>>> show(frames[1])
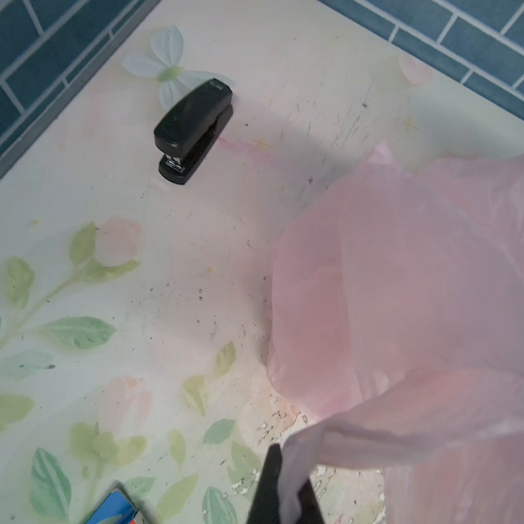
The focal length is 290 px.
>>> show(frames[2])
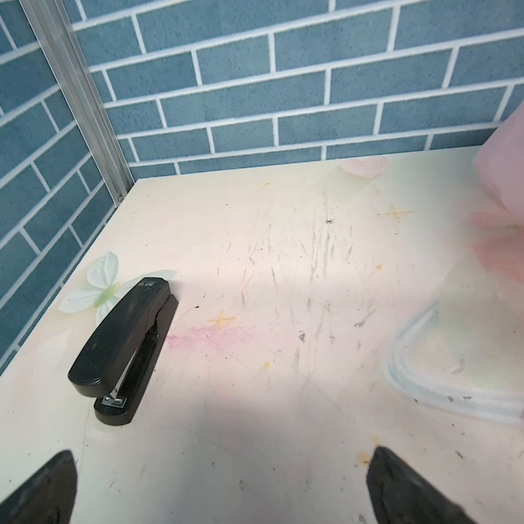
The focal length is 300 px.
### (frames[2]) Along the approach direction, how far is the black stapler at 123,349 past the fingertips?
9.7cm

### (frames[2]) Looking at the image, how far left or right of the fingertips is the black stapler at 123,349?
6.1cm left

